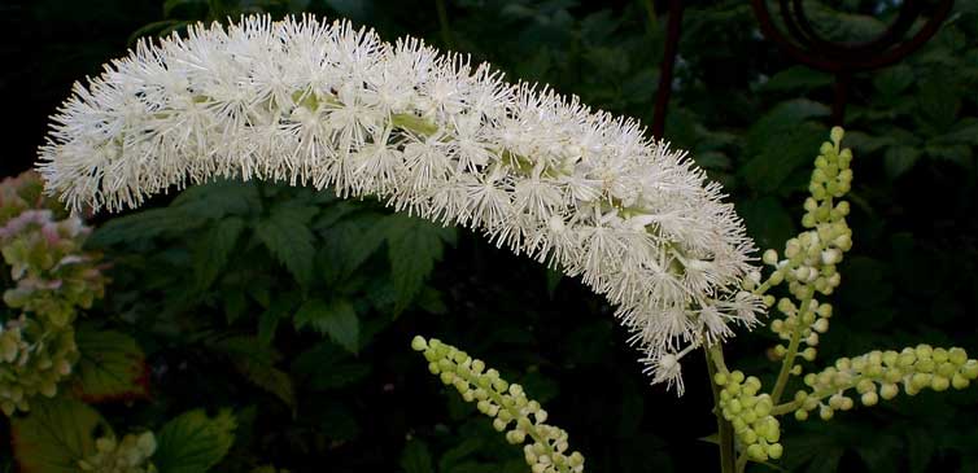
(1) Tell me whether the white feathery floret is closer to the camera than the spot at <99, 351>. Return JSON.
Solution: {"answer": true}
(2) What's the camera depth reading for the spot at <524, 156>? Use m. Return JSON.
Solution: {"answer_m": 0.335}
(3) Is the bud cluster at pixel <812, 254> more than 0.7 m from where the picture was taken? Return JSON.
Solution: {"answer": false}
